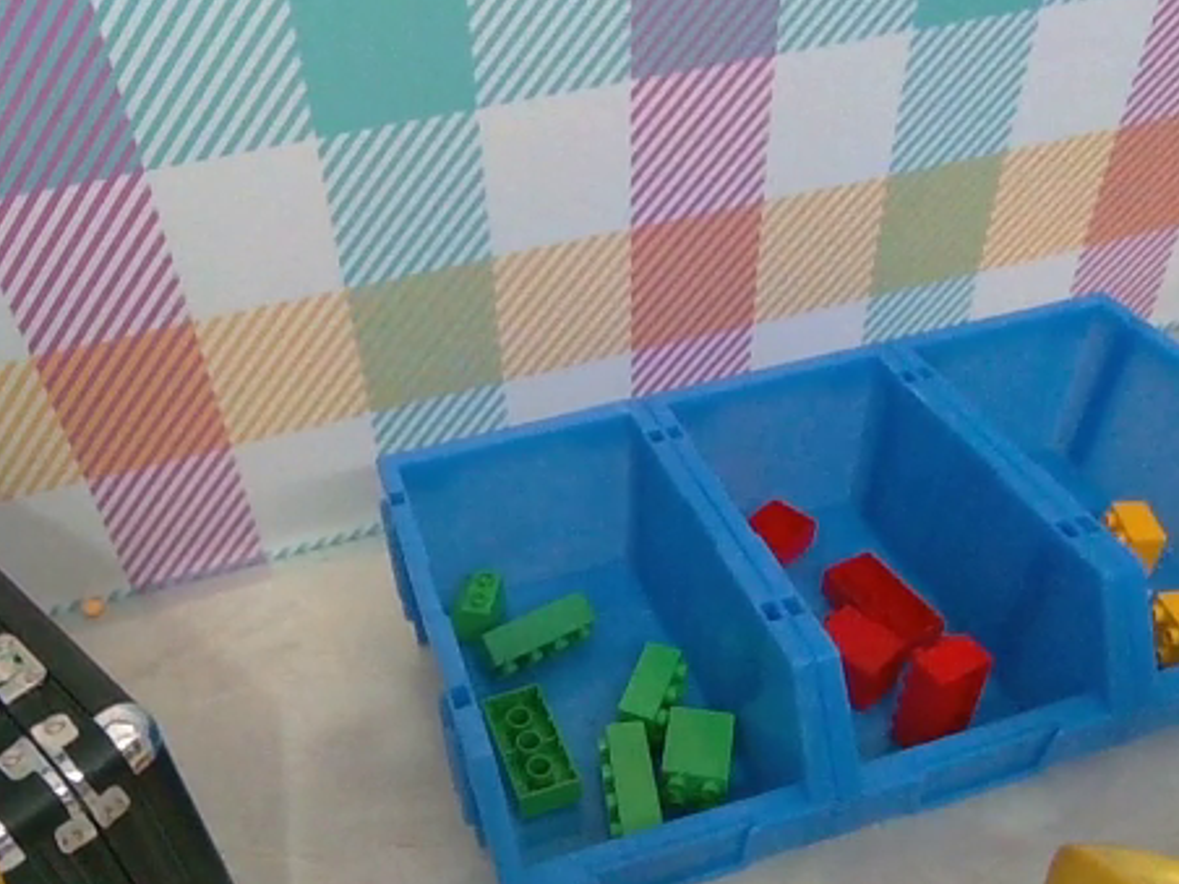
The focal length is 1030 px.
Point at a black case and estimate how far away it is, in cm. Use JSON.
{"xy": [24, 757], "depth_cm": 29.4}
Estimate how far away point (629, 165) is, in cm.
59.1
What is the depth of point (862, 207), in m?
0.657
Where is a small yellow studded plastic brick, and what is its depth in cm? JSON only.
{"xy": [1133, 515], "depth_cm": 58.6}
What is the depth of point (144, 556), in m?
0.658
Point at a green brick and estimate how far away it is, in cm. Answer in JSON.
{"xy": [536, 762], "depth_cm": 50.9}
